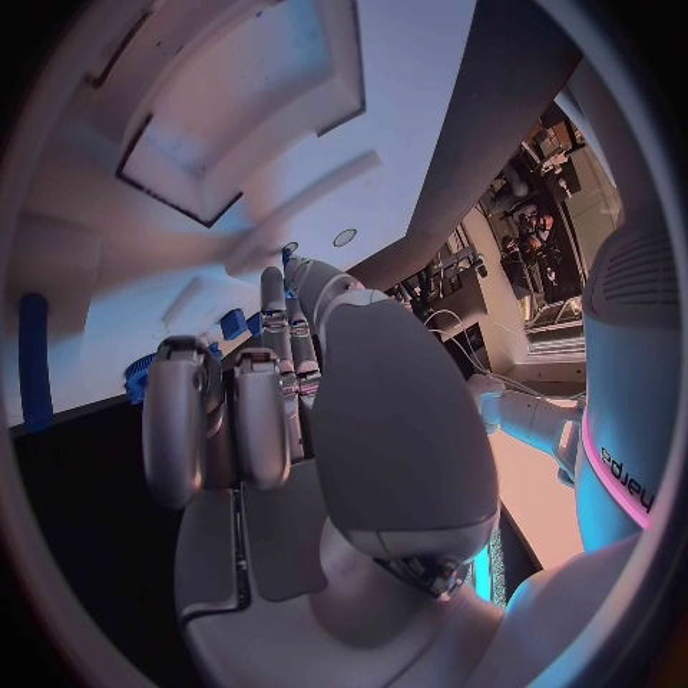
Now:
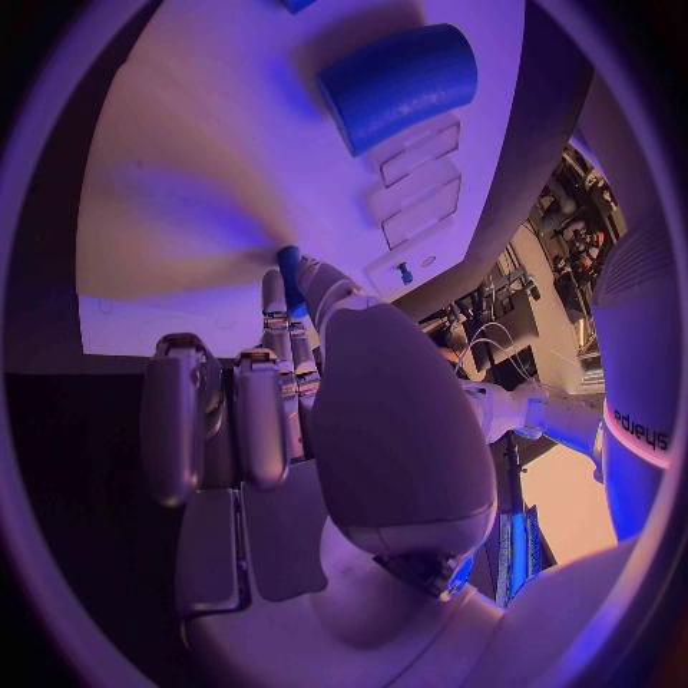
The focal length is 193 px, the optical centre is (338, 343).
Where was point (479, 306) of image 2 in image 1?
[426, 285]
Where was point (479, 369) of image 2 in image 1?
hidden
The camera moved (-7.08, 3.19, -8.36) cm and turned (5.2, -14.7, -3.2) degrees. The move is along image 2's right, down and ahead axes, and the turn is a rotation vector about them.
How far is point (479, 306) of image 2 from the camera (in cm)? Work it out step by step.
In image 1: (426, 285)
Lens distortion: too large to triangulate
Depth ≈ 69.5 cm
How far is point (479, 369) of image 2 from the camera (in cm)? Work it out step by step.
In image 1: hidden, so can't triangulate
Depth ≈ 129.7 cm
